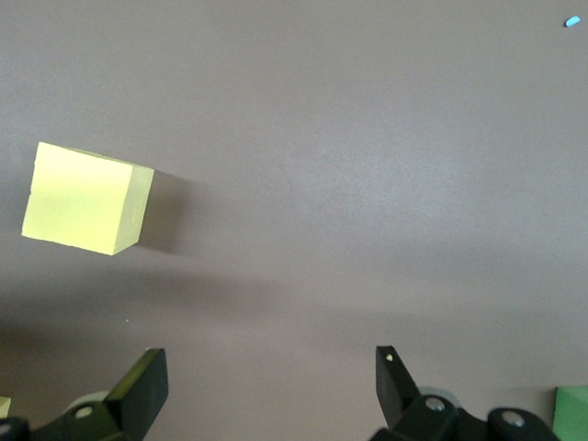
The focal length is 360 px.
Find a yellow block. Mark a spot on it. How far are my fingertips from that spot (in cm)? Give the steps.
Where the fingertips would meet: pixel (272, 351), depth ~ 16.4 cm
Yellow block: pixel (88, 197), depth ~ 23.7 cm
Ahead = object depth - fingertip depth = 23.7 - 16.4 = 7.3 cm
Right of the fingertips ~ -12.9 cm
Down from the fingertips ~ -7.6 cm
Straight-line distance = sqrt(ahead**2 + right**2 + down**2) = sqrt(7.3**2 + (-12.9)**2 + (-7.6)**2) = 16.7 cm
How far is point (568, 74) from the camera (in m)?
0.339
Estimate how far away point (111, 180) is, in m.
0.238
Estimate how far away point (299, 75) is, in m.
0.303
